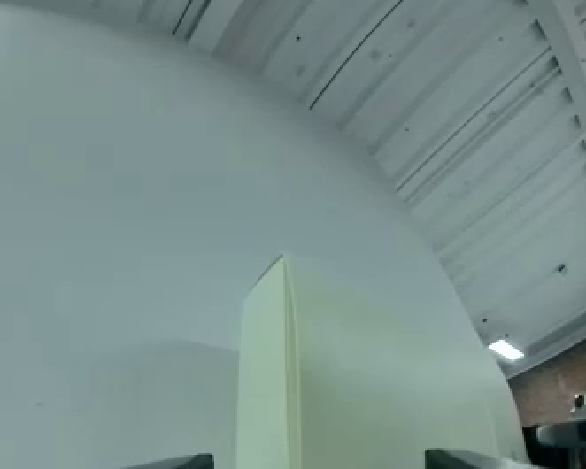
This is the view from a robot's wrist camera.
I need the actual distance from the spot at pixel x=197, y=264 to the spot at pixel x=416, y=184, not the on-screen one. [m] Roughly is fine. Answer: About 1.72 meters.
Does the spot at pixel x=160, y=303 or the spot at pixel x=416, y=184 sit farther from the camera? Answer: The spot at pixel x=416, y=184 is deeper.
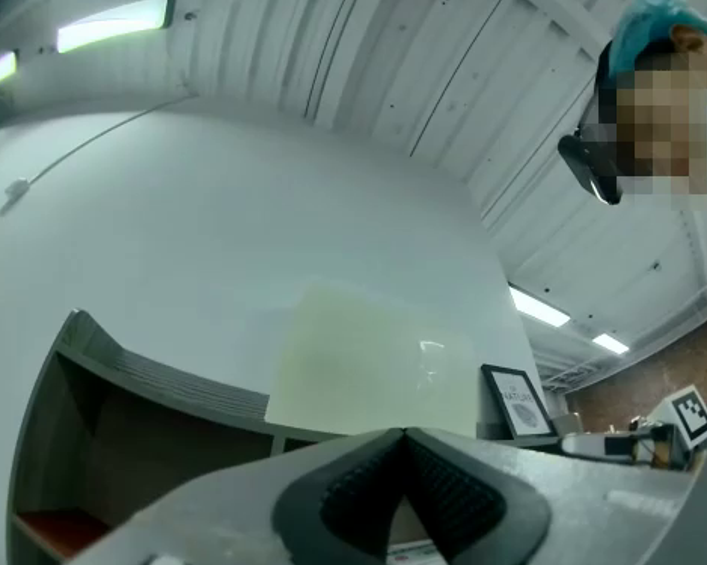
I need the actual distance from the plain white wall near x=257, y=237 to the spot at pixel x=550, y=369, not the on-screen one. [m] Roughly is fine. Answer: About 4.97 meters.
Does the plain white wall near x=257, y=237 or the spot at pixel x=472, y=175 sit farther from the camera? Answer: The spot at pixel x=472, y=175 is deeper.
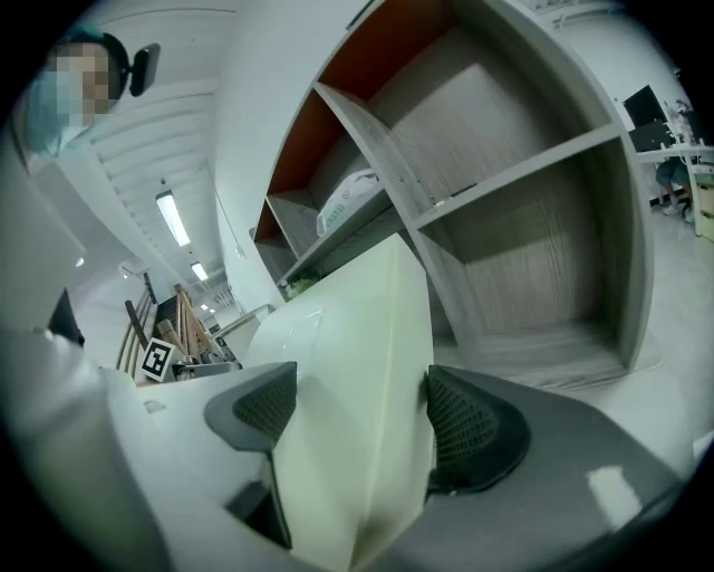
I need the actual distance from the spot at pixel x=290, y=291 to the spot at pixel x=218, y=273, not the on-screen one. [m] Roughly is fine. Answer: About 5.04 meters.
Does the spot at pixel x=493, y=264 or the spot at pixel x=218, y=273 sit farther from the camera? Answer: The spot at pixel x=218, y=273 is deeper.
